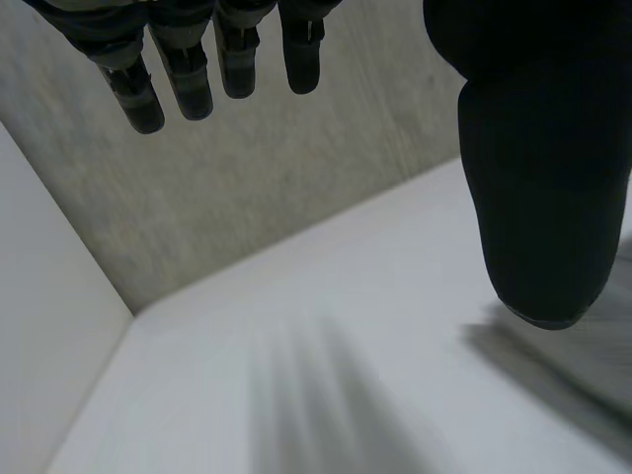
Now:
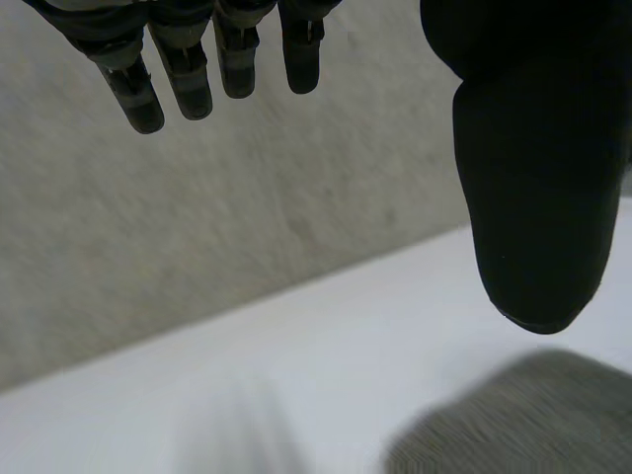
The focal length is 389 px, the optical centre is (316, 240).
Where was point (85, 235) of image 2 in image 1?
[215, 151]
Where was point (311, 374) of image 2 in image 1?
[446, 236]
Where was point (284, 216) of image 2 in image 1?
[389, 111]
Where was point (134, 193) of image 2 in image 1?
[250, 105]
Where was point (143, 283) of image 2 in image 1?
[268, 190]
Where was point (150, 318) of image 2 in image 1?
[278, 221]
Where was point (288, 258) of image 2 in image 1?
[396, 153]
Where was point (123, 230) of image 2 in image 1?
[245, 142]
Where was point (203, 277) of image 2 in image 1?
[320, 180]
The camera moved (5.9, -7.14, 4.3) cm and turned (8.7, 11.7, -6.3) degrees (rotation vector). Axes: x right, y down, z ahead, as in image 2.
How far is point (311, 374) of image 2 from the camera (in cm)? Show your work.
In image 1: (446, 236)
Lens distortion: small
Corrected for the turn = (446, 236) rotated by (-8.7, -11.7, 6.3) degrees = (360, 304)
Parallax in y = 304 - 374 = -70 px
Pixels from centre = 304 - 240 = 64 px
Depth = (focal length × move down - pixels from centre × move ahead) / parallax = (389 × (-7.14) - 64 × 4.3) / (-70) = (-2777.46 - 275.2) / (-70) = -3052.66 / (-70) = 43.6 cm
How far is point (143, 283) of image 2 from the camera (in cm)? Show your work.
In image 1: (268, 190)
Lens distortion: small
Corrected for the turn = (268, 190) rotated by (-8.7, -11.7, 6.3) degrees = (188, 239)
Parallax in x = 188 - 143 = 45 px
Pixels from centre = 188 - 316 = -128 px
Depth = (focal length × move right - pixels from centre × move ahead) / parallax = (389 × 5.9 - (-128) × 4.3) / 45 = (2295.1 - (-550.4)) / 45 = 2845.5 / 45 = 63.2 cm
